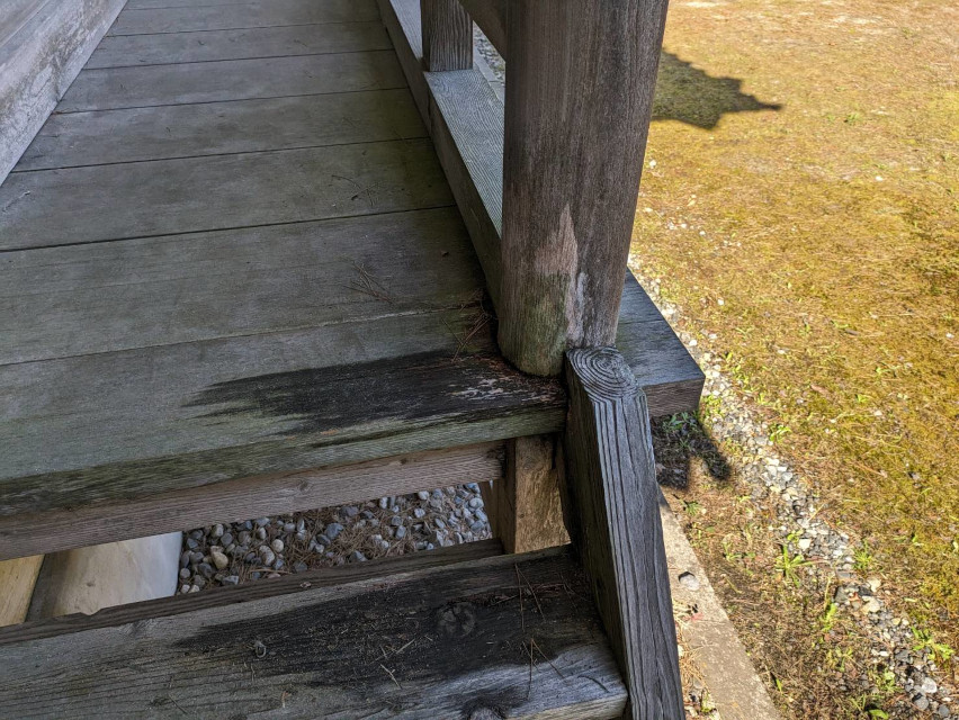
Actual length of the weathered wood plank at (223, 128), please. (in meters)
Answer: 1.0 metres
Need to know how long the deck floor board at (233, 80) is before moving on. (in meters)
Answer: 0.9 metres
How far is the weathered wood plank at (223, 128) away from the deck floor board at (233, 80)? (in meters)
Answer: 0.3 metres
